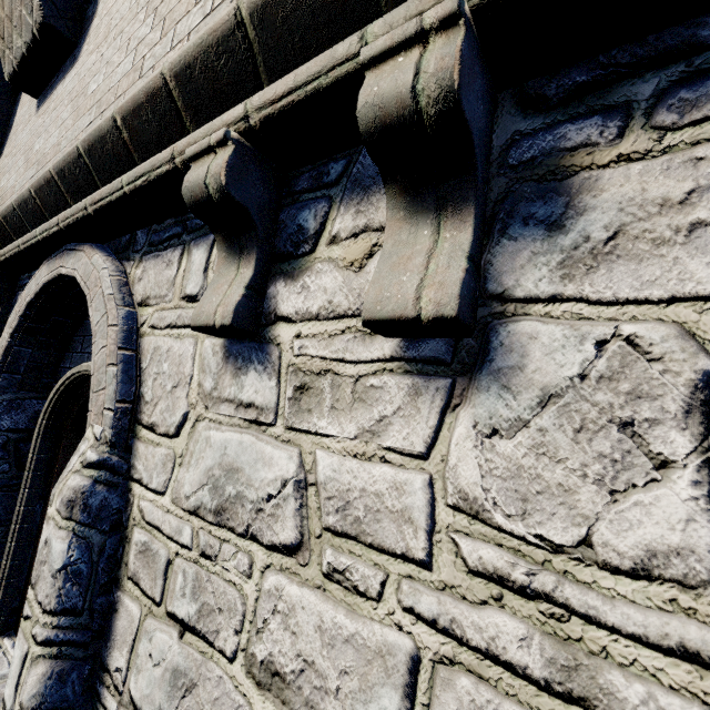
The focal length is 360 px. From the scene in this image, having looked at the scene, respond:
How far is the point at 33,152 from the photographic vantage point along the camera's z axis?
3707 millimetres

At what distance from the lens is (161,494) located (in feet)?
6.13

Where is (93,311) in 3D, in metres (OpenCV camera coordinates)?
(-1.84, -0.31, 2.50)

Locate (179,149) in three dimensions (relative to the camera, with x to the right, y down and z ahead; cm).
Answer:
(-90, -105, 181)

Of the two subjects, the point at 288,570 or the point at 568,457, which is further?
the point at 288,570

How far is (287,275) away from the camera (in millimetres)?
1621

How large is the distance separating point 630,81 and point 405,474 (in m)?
1.28

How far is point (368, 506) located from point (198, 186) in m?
1.51

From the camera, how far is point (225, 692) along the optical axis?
1.37 meters

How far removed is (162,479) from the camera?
1889 millimetres

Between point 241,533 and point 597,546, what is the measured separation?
127 cm

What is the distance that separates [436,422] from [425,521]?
0.30m

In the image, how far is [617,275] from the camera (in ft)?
2.95

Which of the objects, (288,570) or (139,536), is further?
(139,536)

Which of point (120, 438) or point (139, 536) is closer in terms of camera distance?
point (139, 536)

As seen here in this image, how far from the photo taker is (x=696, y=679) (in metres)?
0.70

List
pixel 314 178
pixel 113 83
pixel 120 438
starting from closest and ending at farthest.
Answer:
pixel 314 178
pixel 120 438
pixel 113 83

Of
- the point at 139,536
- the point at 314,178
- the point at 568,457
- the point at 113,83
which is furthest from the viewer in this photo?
the point at 113,83

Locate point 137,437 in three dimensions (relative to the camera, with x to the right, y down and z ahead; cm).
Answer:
(-131, 50, 213)

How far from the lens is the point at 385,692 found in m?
1.03

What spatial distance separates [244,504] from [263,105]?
1.65 metres

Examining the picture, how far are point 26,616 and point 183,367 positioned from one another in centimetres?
156

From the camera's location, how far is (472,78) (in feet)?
3.25
